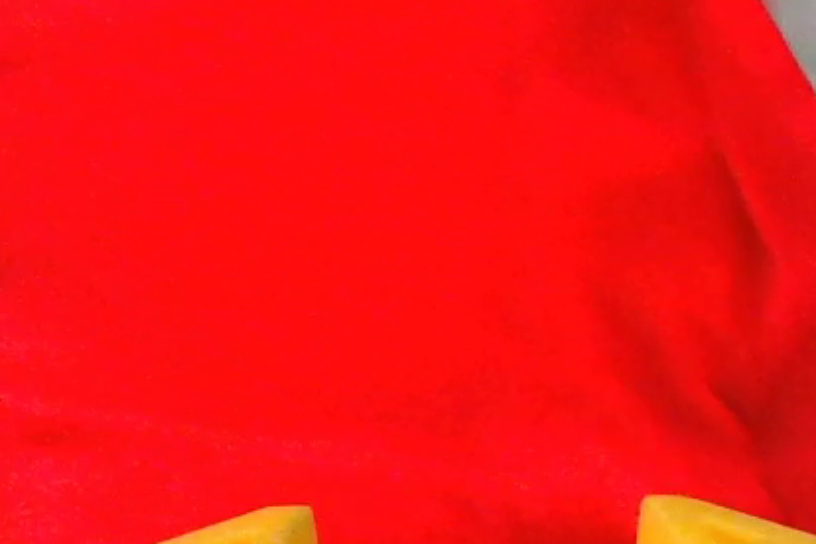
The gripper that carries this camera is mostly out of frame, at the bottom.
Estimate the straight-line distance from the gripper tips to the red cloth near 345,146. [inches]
approximately 6.0 in
